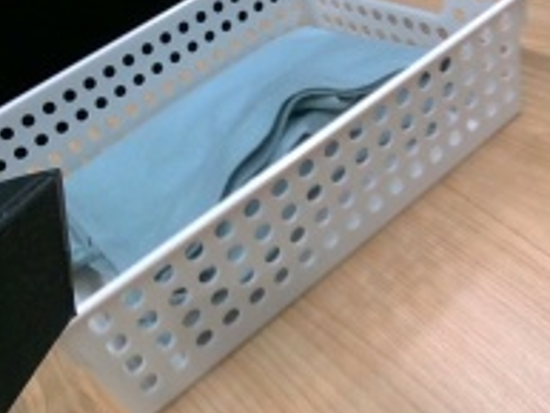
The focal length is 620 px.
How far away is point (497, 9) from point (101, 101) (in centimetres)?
26.6

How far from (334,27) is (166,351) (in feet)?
0.975

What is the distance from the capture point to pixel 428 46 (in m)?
0.393

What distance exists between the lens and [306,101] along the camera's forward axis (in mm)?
321

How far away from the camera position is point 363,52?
370 millimetres

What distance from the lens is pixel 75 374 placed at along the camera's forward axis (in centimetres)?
32.0

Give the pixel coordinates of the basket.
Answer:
[294,197]

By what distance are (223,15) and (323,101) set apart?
0.528 feet

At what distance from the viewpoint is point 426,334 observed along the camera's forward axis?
273 mm

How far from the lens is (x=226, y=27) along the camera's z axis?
18.03 inches

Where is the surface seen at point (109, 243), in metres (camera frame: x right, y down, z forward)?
(-0.085, 0.019, 0.324)

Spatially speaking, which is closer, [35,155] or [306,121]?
[306,121]

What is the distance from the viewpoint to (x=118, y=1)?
1.060 meters

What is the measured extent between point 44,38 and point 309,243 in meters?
0.882

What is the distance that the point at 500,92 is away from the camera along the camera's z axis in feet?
1.086

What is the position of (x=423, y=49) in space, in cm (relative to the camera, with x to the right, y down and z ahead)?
(9.7, -10.2, 39.5)

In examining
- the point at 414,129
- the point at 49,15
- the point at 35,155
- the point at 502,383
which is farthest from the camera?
the point at 49,15

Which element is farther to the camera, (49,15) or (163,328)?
(49,15)
